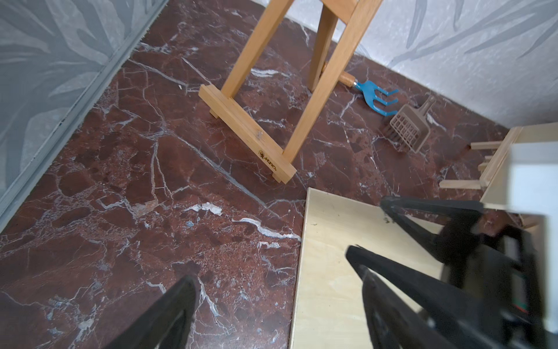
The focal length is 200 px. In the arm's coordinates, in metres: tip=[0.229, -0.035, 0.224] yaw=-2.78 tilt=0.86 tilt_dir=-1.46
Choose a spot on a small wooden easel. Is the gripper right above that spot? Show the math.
Small wooden easel: at (353, 12)
Spot straight below the gripper: (238, 261)
Error right in the image: about 0.085 m
Error up in the image: about 0.231 m
Image right, in the arm's axes = (cos(yaw), sin(yaw)) = (cos(-2.78), sin(-2.78)) = (-0.935, -0.354)
Image up, in the arm's axes = (-sin(yaw), cos(yaw)) = (0.354, -0.935)
Move = error right * image right + error up * image up = 0.085 * (-0.935, -0.354) + 0.231 * (0.354, -0.935) = (0.002, -0.246) m
Goal = tip + move = (0.229, -0.035) + (0.002, -0.246) = (0.231, -0.281) m
Distance to move = sqrt(0.002^2 + (-0.246)^2) = 0.246 m
Lined up (within 0.02 m)? 0.246 >= 0.02, so no
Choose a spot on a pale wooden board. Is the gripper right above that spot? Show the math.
Pale wooden board: at (343, 222)
Spot straight below the gripper: (238, 261)
Error right in the image: about 0.182 m
Error up in the image: about 0.058 m
Image right, in the arm's axes = (cos(yaw), sin(yaw)) = (cos(-2.78), sin(-2.78)) = (-0.935, -0.354)
Image up, in the arm's axes = (-sin(yaw), cos(yaw)) = (0.354, -0.935)
Move = error right * image right + error up * image up = 0.182 * (-0.935, -0.354) + 0.058 * (0.354, -0.935) = (-0.150, -0.119) m
Goal = tip + move = (0.229, -0.035) + (-0.150, -0.119) = (0.079, -0.154) m
Distance to move = sqrt((-0.150)^2 + (-0.119)^2) = 0.191 m
Lined up (within 0.02 m)? 0.191 >= 0.02, so no
